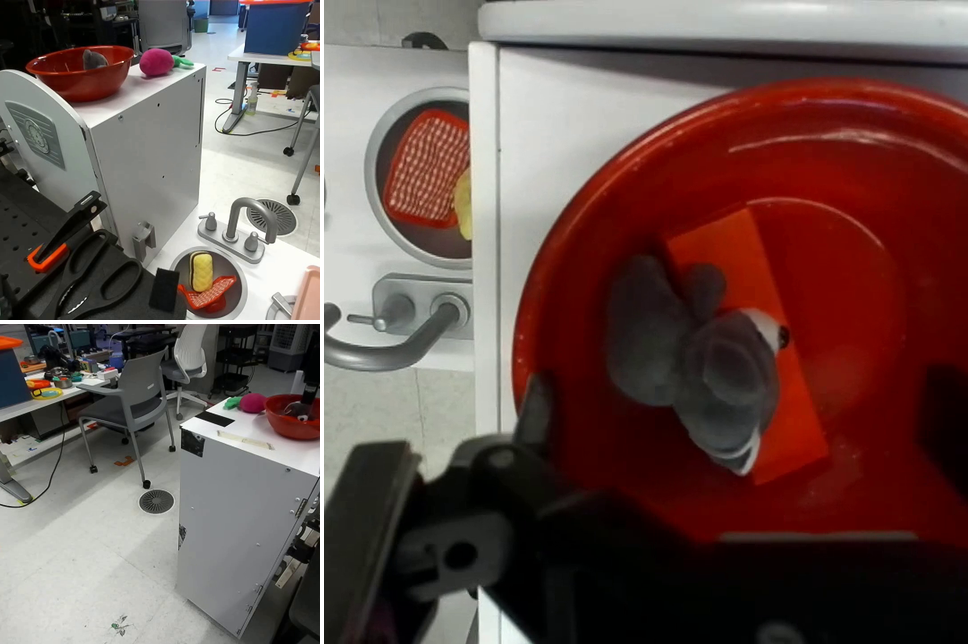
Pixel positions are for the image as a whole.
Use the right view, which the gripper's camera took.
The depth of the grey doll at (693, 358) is 7 in.
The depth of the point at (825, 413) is 9 in.
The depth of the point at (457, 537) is 4 in.
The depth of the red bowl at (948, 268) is 8 in.
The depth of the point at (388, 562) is 4 in.
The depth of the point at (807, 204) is 8 in.
